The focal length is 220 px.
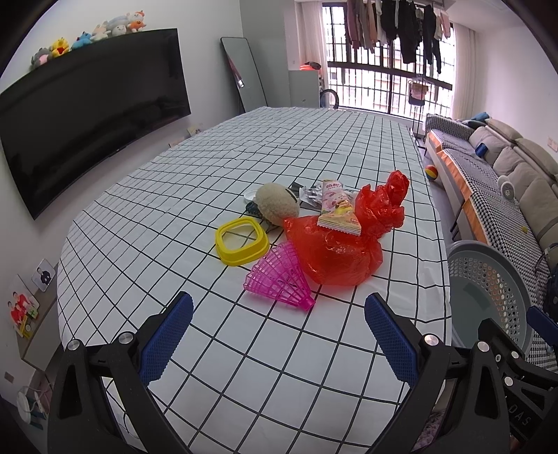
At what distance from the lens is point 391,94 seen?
2.81m

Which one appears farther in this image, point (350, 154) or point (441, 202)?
point (441, 202)

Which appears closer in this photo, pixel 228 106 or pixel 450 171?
pixel 450 171

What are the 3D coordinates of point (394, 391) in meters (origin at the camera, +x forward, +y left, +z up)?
(0.136, -0.107, -0.146)

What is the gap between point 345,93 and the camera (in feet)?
10.48

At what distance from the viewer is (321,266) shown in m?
0.20

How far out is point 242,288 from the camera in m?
0.24

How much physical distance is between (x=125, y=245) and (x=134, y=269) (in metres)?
0.07

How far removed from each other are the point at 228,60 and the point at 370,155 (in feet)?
6.97

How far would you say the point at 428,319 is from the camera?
0.18 metres

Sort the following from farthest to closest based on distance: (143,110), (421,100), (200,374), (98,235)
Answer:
(421,100) → (143,110) → (98,235) → (200,374)

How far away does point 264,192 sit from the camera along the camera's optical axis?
28.0cm

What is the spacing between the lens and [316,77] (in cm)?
183.0

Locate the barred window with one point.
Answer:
[387, 84]

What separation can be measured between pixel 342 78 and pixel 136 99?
3504 millimetres

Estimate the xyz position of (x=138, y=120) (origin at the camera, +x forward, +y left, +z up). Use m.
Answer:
(1.084, 0.968, 0.781)

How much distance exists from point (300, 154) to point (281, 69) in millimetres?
2102

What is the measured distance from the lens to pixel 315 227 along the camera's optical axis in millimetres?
208
